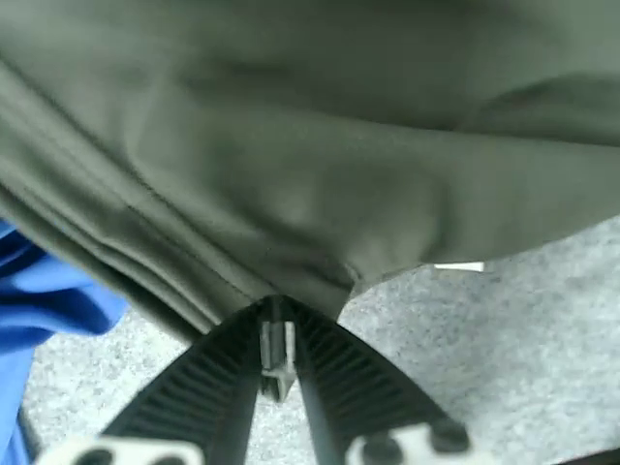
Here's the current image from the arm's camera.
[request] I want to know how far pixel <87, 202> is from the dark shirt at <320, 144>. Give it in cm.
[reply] 7.3cm.
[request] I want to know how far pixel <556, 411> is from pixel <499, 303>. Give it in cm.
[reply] 8.5cm.
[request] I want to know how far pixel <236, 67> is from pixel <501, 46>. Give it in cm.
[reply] 7.6cm.
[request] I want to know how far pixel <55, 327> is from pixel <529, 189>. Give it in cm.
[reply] 16.2cm.
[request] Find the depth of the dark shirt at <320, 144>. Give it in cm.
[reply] 13.3cm.
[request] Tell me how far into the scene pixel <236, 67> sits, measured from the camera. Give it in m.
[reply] 0.125m.
